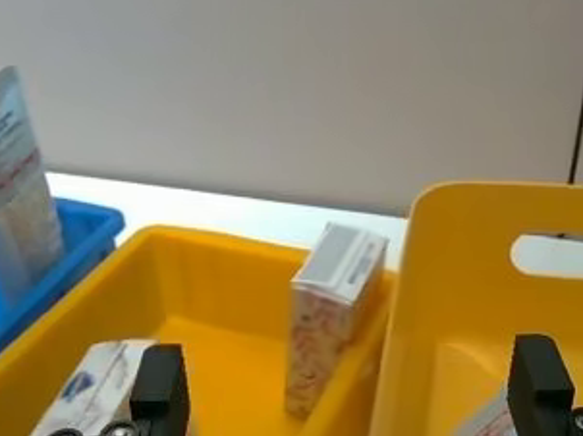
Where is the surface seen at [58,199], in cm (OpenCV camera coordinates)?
(-16.2, -1.2, 53.9)

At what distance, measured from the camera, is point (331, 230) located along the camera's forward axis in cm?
41.5

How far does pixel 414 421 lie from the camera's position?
41.8 centimetres

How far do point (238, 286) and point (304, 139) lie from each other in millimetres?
195

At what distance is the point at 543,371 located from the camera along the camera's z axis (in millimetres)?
164

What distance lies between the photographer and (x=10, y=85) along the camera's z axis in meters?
0.46

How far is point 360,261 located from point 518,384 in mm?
225

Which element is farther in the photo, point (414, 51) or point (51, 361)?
point (414, 51)

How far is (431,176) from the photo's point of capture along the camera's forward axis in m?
0.62

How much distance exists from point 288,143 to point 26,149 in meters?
0.24

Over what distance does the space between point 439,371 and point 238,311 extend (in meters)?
0.14

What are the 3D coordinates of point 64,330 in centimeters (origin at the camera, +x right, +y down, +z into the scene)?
(-12.7, 6.4, 42.6)

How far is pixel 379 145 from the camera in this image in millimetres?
623

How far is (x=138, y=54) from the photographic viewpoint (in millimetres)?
652

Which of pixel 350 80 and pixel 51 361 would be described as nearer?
pixel 51 361

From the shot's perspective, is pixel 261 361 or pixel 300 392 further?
pixel 261 361

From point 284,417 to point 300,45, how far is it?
298 mm

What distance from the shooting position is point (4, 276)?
47.0 centimetres

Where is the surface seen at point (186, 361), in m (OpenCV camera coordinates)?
(-0.067, 0.093, 0.486)

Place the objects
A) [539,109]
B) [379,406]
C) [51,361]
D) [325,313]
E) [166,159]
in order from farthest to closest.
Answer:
[166,159] > [539,109] > [51,361] > [325,313] > [379,406]

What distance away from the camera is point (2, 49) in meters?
0.69

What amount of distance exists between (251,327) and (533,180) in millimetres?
257

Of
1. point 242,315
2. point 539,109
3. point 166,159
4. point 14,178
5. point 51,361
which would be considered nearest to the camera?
point 51,361
